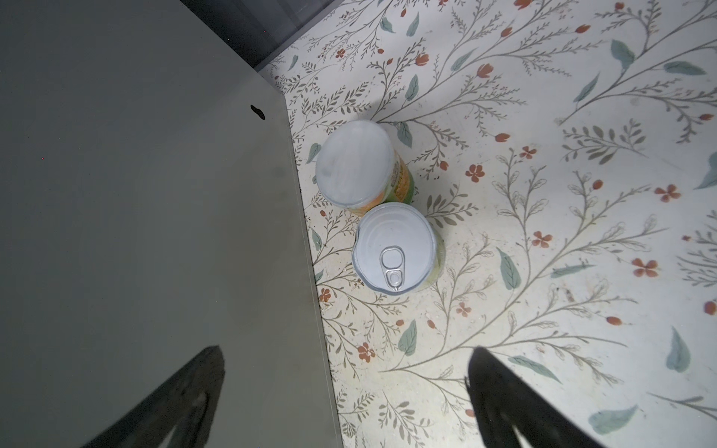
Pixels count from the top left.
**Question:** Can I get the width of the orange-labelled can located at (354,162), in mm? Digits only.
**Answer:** 74

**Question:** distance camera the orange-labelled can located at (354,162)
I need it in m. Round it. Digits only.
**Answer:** 0.22

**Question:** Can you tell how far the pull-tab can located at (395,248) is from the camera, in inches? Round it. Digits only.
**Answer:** 8

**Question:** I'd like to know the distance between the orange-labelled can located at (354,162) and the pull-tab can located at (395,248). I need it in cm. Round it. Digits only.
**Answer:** 8

